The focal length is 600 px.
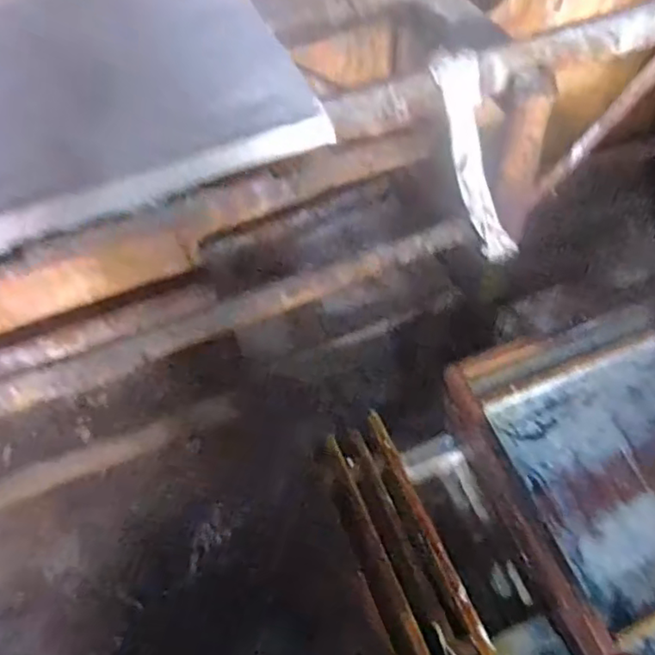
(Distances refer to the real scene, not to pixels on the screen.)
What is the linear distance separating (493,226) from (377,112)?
0.33m

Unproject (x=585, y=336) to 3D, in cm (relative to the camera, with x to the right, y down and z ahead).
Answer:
(45.4, 2.3, 99.2)

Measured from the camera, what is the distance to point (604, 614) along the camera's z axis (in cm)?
72.6

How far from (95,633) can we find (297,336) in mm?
809

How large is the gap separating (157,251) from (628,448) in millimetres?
1179

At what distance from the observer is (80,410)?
1.67 metres

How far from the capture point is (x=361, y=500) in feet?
3.17

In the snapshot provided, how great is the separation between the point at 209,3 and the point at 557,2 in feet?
2.94

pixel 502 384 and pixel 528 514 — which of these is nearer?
pixel 528 514

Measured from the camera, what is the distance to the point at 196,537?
57.61 inches

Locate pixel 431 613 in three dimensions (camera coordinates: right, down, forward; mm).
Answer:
(160, 436, 835)

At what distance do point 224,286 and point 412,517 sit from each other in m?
0.91

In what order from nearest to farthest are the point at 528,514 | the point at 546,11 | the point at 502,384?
the point at 528,514
the point at 502,384
the point at 546,11

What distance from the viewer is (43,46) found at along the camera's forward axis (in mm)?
974

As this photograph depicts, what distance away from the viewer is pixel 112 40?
966 millimetres

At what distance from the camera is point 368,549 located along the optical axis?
36.40 inches

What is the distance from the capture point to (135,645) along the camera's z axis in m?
1.34

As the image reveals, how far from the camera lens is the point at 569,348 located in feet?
3.23

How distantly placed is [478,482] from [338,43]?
93.1 cm

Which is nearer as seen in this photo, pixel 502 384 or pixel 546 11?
pixel 502 384

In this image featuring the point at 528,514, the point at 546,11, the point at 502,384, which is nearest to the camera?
the point at 528,514

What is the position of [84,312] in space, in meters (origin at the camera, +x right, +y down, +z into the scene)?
(-0.575, -0.006, 1.640)
